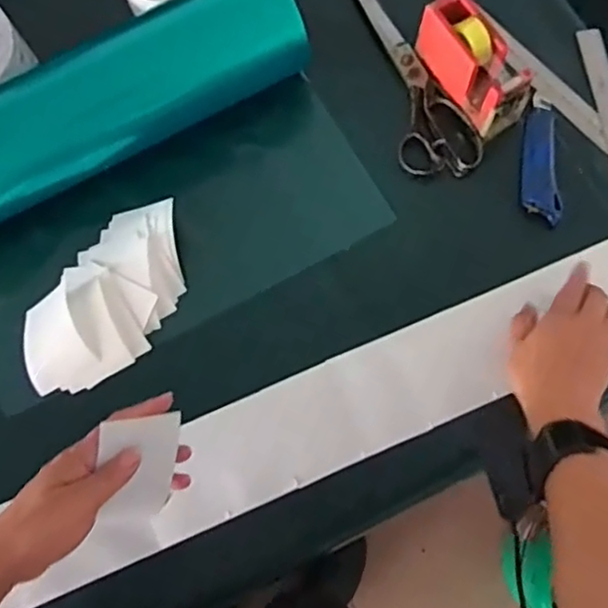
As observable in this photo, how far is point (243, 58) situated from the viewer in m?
0.65

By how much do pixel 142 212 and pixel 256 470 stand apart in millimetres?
298

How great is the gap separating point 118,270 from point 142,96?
0.582 feet

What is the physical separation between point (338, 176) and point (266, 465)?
1.063ft

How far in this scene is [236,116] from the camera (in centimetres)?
73.8

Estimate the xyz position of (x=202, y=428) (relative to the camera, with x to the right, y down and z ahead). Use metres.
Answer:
(-0.100, 0.123, 0.634)

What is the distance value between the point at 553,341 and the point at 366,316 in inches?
7.26

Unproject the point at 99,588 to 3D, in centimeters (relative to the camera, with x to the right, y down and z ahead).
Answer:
(-18.8, 26.2, 59.3)

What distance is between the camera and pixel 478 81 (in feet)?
2.19

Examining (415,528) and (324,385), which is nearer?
(324,385)

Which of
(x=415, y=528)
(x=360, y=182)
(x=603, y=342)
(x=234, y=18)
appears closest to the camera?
(x=603, y=342)

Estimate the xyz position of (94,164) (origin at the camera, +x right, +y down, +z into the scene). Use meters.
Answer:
(-0.218, -0.146, 0.673)

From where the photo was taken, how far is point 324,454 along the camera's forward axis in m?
0.62

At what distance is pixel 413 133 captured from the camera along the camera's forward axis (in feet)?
2.27

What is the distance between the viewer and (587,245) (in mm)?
658

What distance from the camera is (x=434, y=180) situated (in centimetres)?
69.2

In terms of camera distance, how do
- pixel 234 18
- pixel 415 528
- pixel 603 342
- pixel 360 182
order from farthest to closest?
pixel 415 528 → pixel 360 182 → pixel 234 18 → pixel 603 342

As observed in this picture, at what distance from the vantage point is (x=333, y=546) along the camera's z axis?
0.62 metres

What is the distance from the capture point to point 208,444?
2.070 ft

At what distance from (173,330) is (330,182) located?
0.24m

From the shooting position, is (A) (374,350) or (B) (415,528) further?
(B) (415,528)

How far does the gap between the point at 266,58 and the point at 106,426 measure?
396 mm

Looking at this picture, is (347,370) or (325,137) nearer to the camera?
(347,370)
